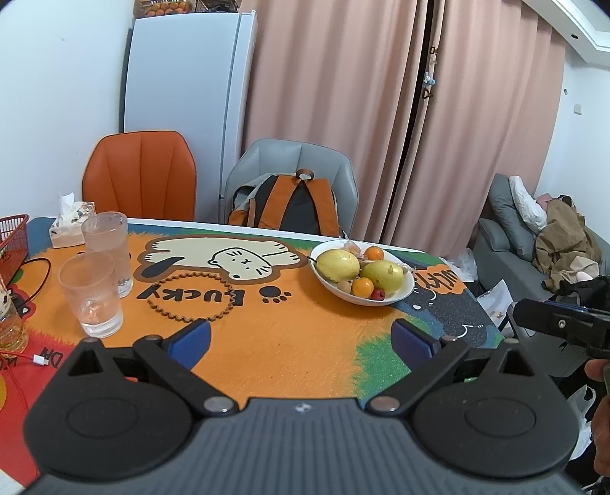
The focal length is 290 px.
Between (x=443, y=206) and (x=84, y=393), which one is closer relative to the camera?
(x=84, y=393)

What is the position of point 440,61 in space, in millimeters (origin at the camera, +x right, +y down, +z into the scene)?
(862, -1200, 1309)

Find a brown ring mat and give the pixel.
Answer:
(191, 297)

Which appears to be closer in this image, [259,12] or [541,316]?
[541,316]

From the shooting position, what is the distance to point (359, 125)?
1.541 metres

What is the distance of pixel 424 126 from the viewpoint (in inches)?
60.70

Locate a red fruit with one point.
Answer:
[378,293]

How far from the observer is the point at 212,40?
864 mm

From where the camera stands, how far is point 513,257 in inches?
66.11

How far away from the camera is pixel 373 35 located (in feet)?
4.101

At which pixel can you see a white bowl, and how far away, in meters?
[404, 295], 0.471 meters

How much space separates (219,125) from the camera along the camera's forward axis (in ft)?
3.489

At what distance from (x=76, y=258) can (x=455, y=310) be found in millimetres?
675

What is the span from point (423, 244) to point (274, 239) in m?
1.669

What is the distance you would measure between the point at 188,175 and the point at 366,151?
3.583ft

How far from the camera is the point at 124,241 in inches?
14.52

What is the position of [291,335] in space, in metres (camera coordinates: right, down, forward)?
(-0.016, 0.118, 0.401)

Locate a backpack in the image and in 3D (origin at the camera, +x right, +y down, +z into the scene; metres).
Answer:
[290, 206], at (-0.038, -0.153, 0.902)

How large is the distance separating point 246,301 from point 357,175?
1.453 m

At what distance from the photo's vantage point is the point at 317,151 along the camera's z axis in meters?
1.016

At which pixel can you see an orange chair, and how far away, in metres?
(139, 175), 0.981 metres

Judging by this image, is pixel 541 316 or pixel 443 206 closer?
pixel 541 316

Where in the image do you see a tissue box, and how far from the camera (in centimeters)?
[71,225], 45.3 centimeters
